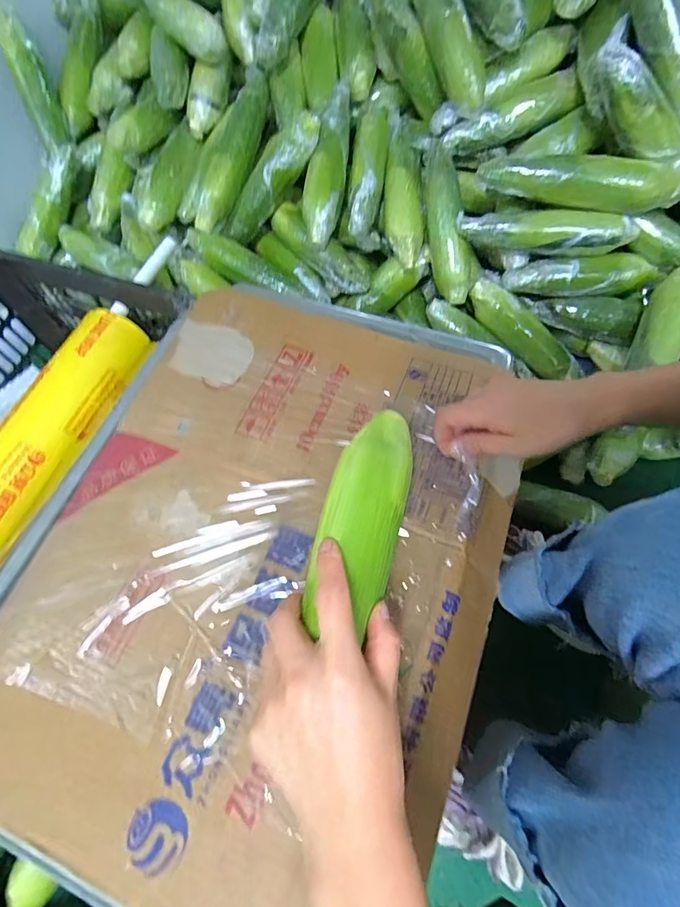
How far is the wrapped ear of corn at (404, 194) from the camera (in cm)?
64.2
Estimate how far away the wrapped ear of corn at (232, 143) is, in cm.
65.8
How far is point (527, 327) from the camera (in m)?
0.633
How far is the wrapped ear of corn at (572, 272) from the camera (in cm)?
61.6
